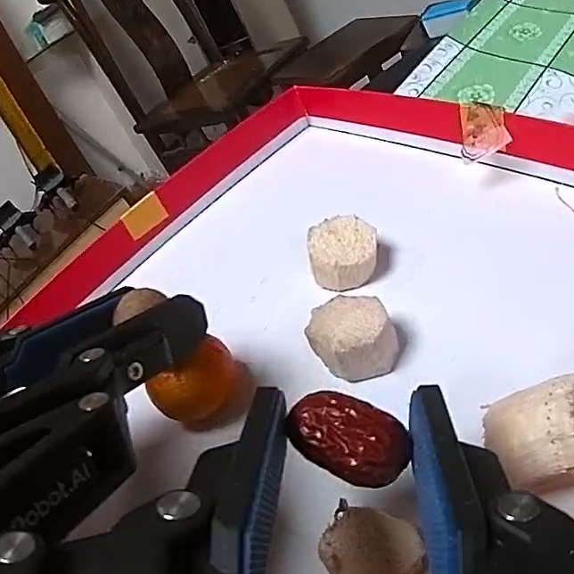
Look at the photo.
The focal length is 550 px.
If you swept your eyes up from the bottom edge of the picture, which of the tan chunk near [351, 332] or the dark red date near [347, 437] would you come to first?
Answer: the dark red date
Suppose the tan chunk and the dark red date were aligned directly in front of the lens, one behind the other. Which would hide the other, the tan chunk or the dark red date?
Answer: the dark red date
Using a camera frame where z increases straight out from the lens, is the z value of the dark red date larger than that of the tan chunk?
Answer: no
